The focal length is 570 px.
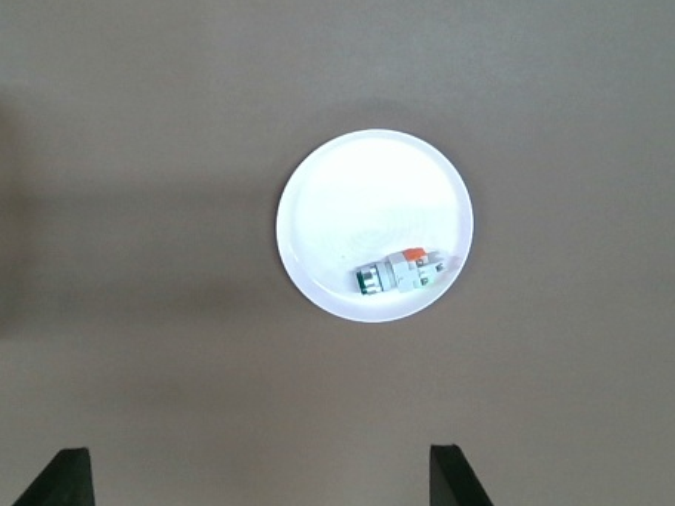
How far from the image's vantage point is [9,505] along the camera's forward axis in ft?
2.02

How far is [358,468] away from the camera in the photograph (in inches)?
24.51

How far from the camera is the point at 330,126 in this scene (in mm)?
538

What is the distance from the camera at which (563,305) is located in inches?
23.19

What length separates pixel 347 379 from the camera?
0.60 metres

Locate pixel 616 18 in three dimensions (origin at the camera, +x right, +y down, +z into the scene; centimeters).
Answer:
(25.1, -21.2, 52.8)

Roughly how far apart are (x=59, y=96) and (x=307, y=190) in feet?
0.82

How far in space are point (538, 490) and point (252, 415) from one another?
32.2 centimetres

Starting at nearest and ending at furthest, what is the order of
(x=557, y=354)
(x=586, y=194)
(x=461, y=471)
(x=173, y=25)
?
(x=461, y=471) < (x=173, y=25) < (x=586, y=194) < (x=557, y=354)

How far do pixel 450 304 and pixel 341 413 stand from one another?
163mm

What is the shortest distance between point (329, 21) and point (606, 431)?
1.658 feet

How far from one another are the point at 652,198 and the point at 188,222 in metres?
0.45

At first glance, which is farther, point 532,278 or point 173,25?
point 532,278

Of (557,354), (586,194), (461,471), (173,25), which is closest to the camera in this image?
(461,471)

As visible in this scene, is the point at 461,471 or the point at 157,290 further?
the point at 157,290

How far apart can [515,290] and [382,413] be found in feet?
0.61

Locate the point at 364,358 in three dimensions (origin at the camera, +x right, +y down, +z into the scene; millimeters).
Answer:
(27, 109, 593)

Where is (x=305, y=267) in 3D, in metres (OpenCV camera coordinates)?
(-0.032, 0.014, 0.562)

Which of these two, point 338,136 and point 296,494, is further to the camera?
point 296,494

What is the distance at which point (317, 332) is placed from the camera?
1.917ft

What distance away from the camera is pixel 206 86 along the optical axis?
525 millimetres

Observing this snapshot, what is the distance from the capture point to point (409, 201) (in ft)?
1.82

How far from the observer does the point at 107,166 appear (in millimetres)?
537
